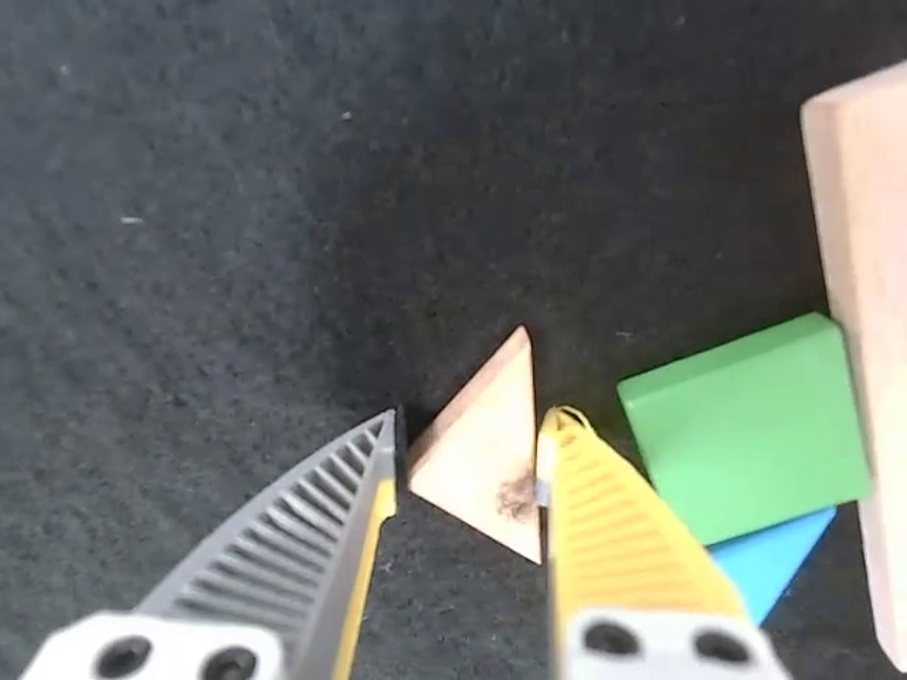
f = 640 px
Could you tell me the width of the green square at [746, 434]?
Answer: Approx. 3.4 cm.
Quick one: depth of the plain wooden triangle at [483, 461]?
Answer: Approx. 11.2 cm.
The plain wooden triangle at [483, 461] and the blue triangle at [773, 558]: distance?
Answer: Approx. 5.6 cm.
